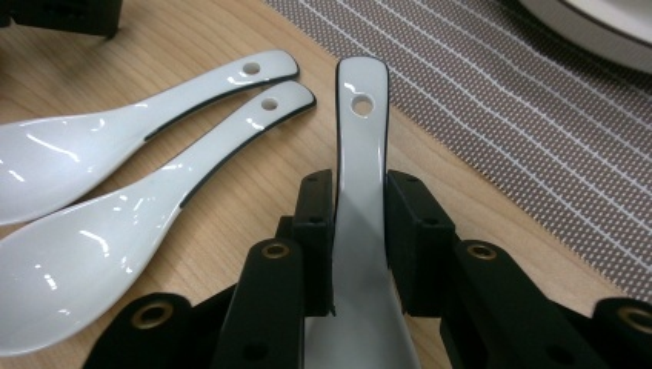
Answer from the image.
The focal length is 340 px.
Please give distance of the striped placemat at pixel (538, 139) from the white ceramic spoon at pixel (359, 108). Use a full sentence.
From the striped placemat at pixel (538, 139) to the white ceramic spoon at pixel (359, 108) it is 7.7 cm.
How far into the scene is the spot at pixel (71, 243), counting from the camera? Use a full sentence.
Judging by eye, the spot at pixel (71, 243) is 11.2 cm from the camera.
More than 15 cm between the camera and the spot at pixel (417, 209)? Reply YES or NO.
NO
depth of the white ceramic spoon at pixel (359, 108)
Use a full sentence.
The white ceramic spoon at pixel (359, 108) is at a depth of 11.3 cm.
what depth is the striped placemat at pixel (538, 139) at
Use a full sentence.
In camera coordinates, the striped placemat at pixel (538, 139) has a depth of 13.3 cm.
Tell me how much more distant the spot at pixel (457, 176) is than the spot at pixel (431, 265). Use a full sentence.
Behind the spot at pixel (431, 265), at a greater camera distance, sits the spot at pixel (457, 176), by 5.5 cm.
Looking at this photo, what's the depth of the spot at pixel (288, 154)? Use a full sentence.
In camera coordinates, the spot at pixel (288, 154) has a depth of 13.5 cm.
